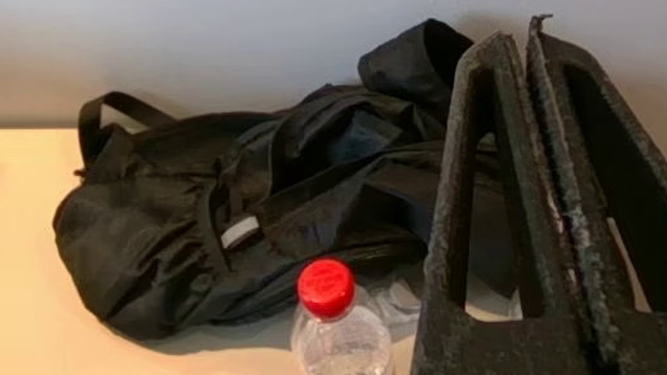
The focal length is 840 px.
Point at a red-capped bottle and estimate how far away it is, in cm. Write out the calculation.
Location: (347, 357)
Edges: (304, 372), (392, 341)
Size in the image = sqrt((392 - 304)**2 + (372 - 341)**2) = 93 px
Actual size ~ 5.6 cm
Distance = focal length * actual size / size in the image = 840 * 5.6 / 93 = 50.6 cm
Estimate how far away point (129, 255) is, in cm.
63.2
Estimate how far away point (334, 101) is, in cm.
66.3
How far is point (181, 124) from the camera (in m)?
0.74
